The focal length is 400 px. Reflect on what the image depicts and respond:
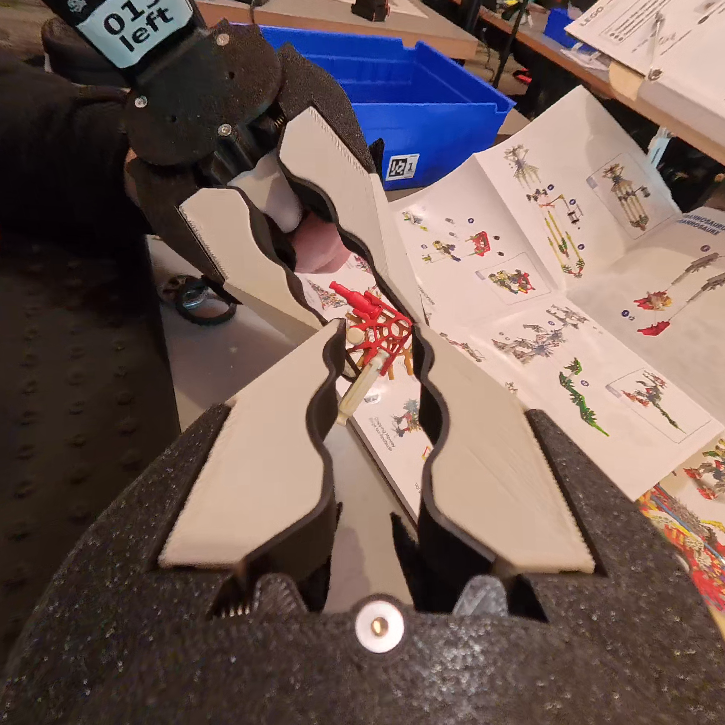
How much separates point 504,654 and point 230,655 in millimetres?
33

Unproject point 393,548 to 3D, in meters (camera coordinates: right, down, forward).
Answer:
(0.021, 0.111, 0.237)

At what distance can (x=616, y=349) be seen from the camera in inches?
14.48

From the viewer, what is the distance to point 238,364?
0.305 m

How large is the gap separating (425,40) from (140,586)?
991mm

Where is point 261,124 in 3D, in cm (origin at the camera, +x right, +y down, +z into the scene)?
(-4.0, -9.8, 17.1)

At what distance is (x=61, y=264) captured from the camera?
0.316m

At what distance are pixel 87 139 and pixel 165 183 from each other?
0.147 metres

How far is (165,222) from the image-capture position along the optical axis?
173mm

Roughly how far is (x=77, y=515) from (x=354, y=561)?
0.475 ft

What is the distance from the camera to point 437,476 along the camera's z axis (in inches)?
3.01

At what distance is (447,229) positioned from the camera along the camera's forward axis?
0.453 metres

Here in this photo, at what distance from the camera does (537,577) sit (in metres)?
0.059

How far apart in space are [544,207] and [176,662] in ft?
1.647

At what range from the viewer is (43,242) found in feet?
1.057

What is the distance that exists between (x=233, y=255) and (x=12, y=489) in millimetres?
170

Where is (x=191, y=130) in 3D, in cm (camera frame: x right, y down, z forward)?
(-6.9, -9.6, 17.3)

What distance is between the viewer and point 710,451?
308 millimetres
